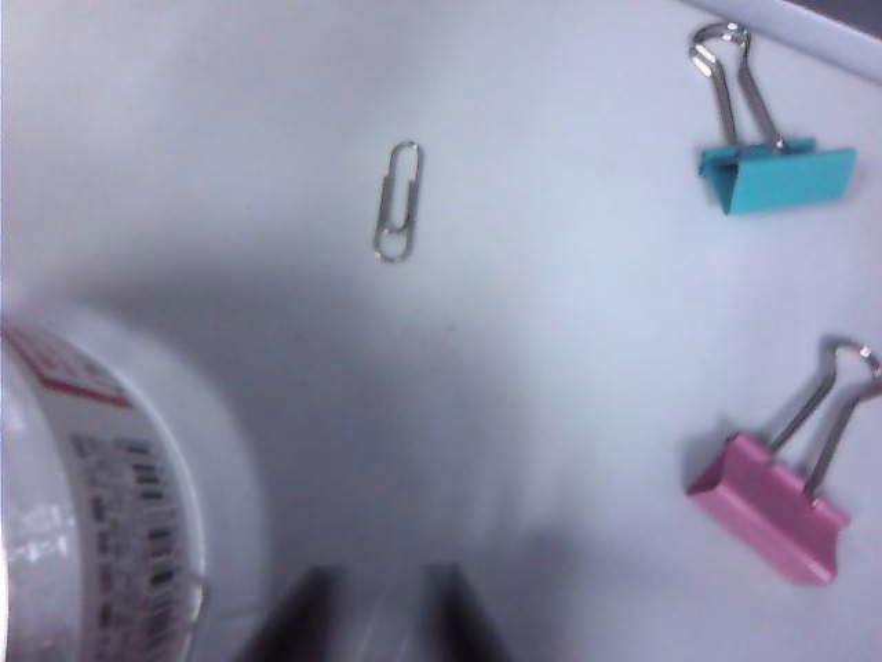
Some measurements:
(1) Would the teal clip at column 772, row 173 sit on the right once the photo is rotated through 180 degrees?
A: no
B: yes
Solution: A
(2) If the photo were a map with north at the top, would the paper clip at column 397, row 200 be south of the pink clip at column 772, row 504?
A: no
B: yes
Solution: A
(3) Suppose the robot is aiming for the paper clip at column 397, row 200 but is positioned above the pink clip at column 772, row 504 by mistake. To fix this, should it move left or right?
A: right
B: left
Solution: B
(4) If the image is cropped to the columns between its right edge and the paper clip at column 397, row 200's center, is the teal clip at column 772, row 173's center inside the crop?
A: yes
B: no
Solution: A
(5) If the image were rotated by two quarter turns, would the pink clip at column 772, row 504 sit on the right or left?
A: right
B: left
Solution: B
